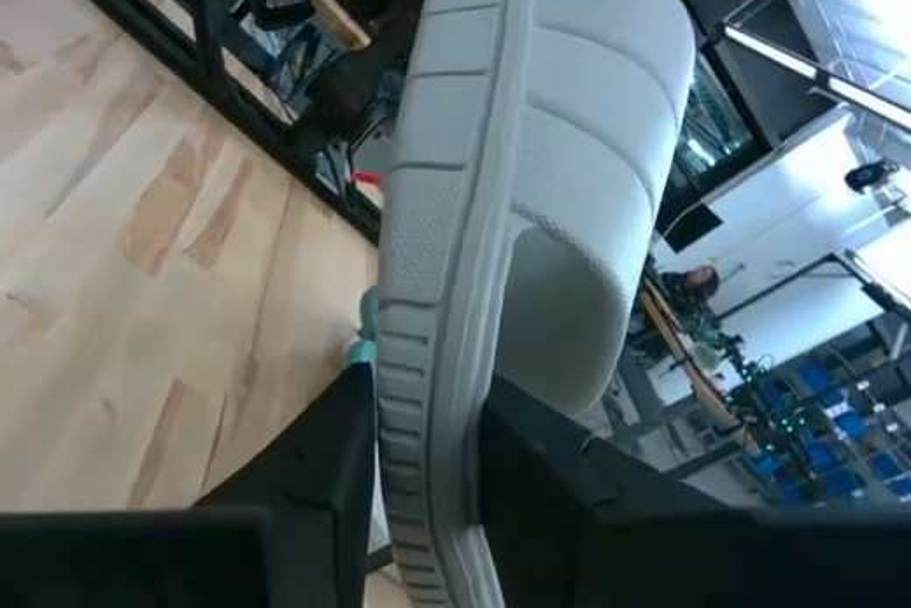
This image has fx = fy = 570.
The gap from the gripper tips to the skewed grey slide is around 2.3 inches.
